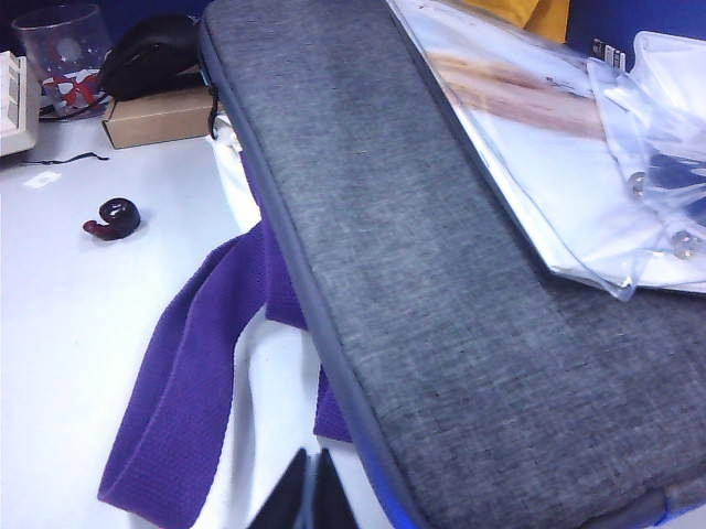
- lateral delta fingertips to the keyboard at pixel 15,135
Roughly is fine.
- Maybe 28 cm left.
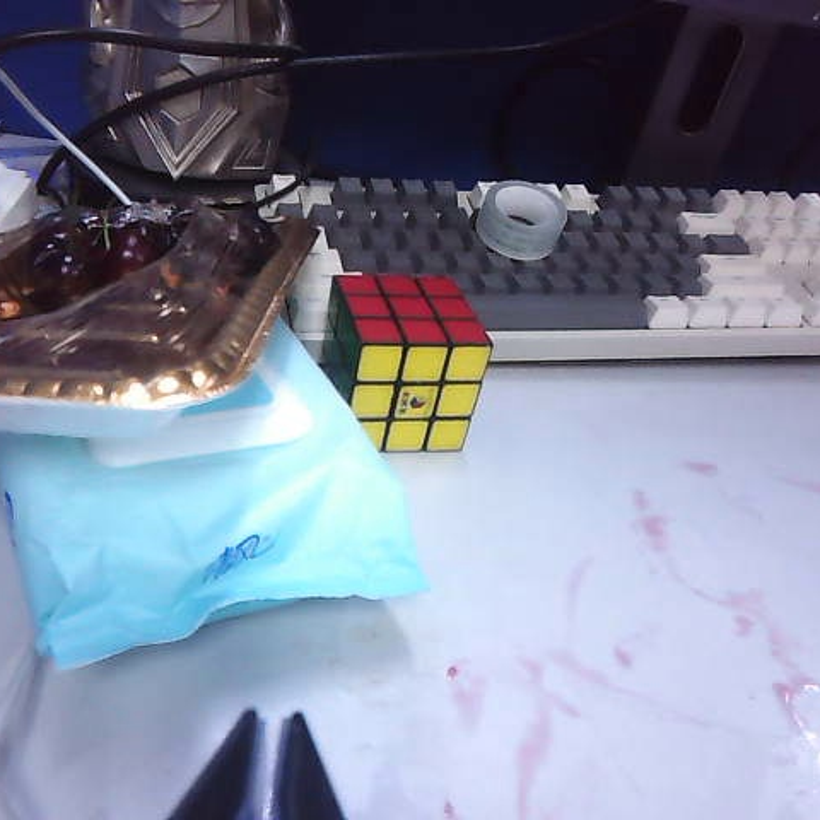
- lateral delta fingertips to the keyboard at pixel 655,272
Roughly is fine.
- Maybe 18 cm right.
